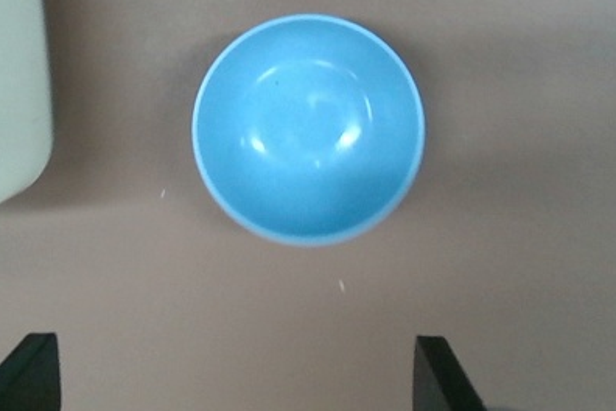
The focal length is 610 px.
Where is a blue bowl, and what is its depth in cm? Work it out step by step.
Pixel: (308, 117)
Edge pixels: (308, 14), (308, 245)
Size in pixels = 245 − 14 = 231 px
True size ≈ 13.6 cm
Depth = focal length × true size ÷ size in pixels = 610 × 13.6 ÷ 231 = 35.9 cm
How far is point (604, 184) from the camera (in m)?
0.41
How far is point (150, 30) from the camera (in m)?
0.40
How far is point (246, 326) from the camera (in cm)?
43.0
